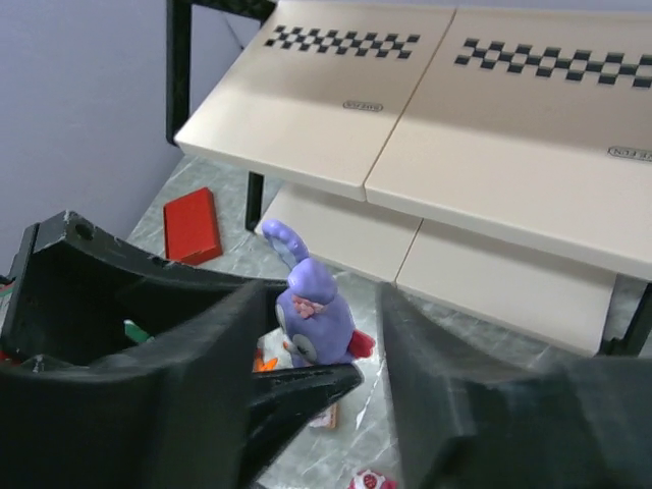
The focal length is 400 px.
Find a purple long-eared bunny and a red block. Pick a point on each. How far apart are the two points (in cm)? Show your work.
Purple long-eared bunny: at (316, 320), depth ≈ 15.3 cm
Red block: at (194, 243), depth ≈ 62.7 cm
Gap in the image plane ≈ 21.4 cm
Depth gap = 62.7 - 15.3 = 47.4 cm
Straight-line distance = sqrt(gap in the image plane^2 + depth gap^2) = sqrt(21.4^2 + 47.4^2) = 52.0 cm
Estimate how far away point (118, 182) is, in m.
0.702
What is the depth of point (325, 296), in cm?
13.0
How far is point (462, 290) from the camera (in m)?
0.482
